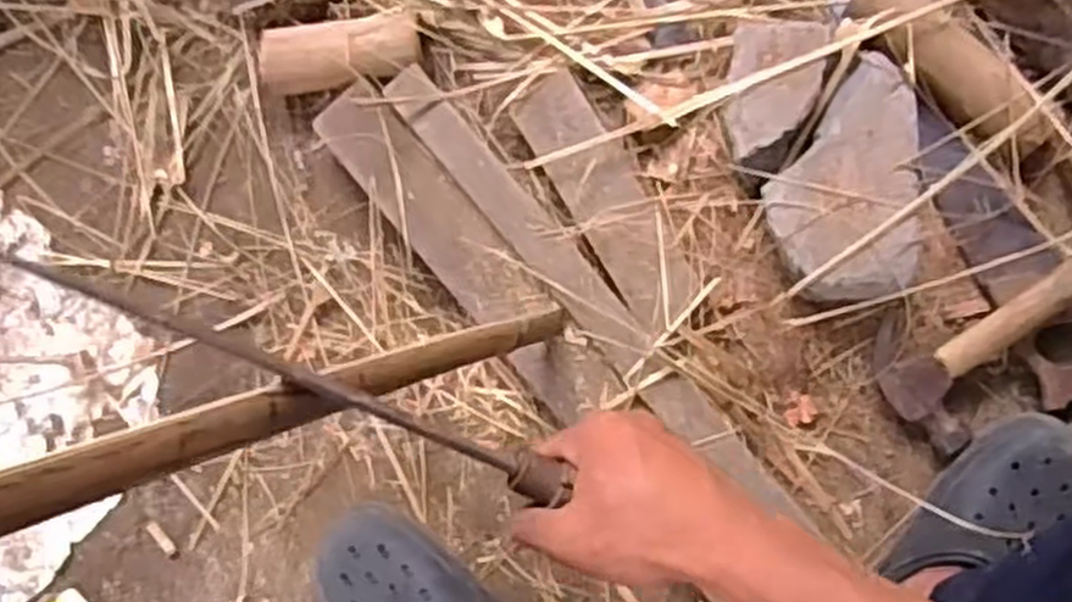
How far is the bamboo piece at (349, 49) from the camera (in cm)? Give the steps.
Edges: (256, 67), (421, 42)
True size ≈ 14.2 cm
Size in the image = √((421 − 256)² + (67 − 42)²) = 167 px
Focal length ≈ 960 px
Depth = focal length × true size / size in the image = 960 × 14.2 / 167 = 81.6 cm
